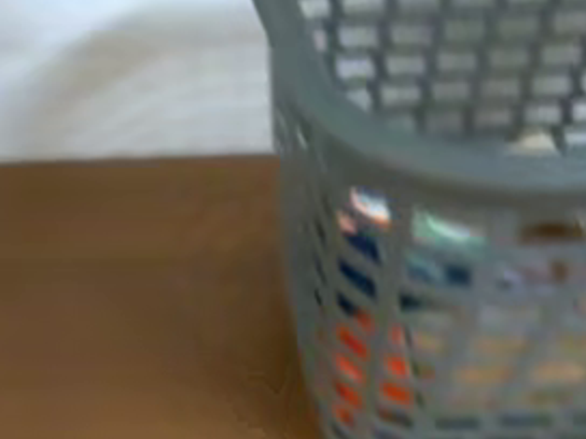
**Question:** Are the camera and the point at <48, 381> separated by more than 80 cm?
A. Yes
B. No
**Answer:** B

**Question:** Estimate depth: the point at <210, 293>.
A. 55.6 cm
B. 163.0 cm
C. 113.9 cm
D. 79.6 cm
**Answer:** A

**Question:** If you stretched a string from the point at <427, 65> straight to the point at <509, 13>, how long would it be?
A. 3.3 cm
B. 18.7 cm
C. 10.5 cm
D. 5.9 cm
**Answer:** D

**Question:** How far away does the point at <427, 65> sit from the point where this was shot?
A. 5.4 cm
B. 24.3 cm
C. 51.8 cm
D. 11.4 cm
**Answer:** C

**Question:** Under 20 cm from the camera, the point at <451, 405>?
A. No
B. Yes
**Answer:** A

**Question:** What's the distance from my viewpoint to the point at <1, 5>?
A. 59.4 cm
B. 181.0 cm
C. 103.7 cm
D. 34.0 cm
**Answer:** A

